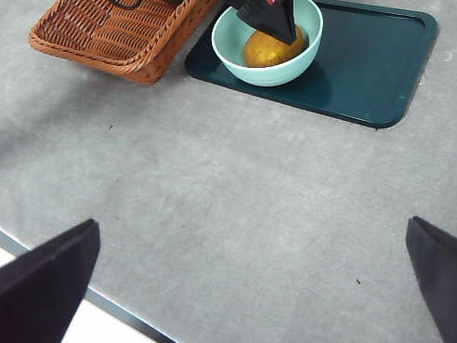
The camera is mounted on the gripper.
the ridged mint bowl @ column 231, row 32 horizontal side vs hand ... left
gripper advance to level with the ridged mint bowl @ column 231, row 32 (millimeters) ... 377
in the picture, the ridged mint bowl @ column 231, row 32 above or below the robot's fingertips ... above
